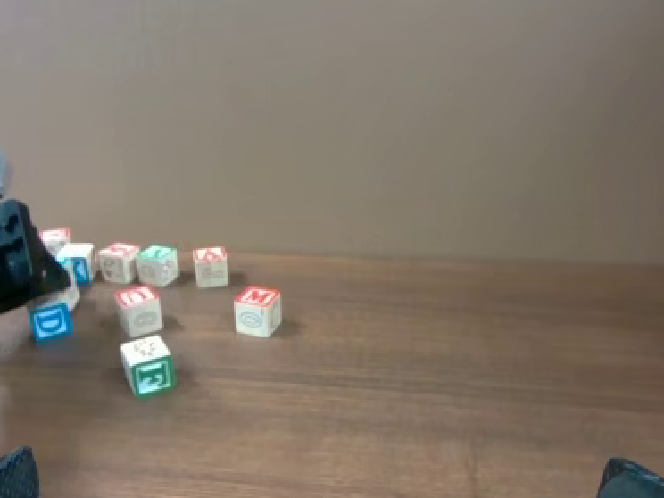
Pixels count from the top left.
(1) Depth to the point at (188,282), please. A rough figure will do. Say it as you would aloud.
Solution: Fifty-seven centimetres.
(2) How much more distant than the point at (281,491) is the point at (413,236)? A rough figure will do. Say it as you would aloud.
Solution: Thirty centimetres.
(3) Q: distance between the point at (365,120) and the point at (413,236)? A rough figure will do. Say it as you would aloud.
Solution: Thirteen centimetres.
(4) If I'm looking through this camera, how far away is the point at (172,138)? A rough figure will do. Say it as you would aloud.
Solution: Sixty centimetres.
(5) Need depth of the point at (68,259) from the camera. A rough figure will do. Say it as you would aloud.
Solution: Fifty-five centimetres.
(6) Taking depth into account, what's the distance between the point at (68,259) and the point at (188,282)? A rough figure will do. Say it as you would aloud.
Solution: Twelve centimetres.
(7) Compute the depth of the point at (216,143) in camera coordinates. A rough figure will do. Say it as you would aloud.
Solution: Sixty centimetres.
